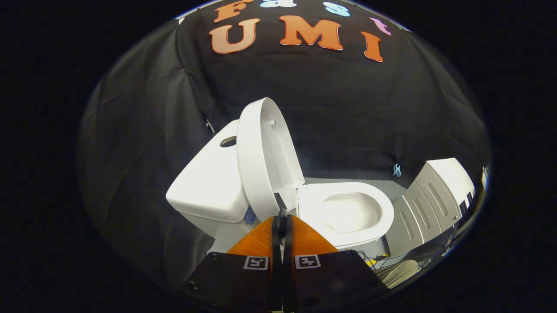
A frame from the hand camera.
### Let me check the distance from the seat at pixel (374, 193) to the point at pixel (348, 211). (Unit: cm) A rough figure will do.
They're about 15 centimeters apart.

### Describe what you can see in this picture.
A wide-angle view shows a white toilet with its lid raised, and a white slatted object to its right. Dark fabric hangs behind them with colourful letters near the top. Orange gripper fingers with black-and-white square markers reach in from the bottom.

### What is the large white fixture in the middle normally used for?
It is a toilet, used for getting rid of human waste.

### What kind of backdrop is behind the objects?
Dark, wrinkled fabric

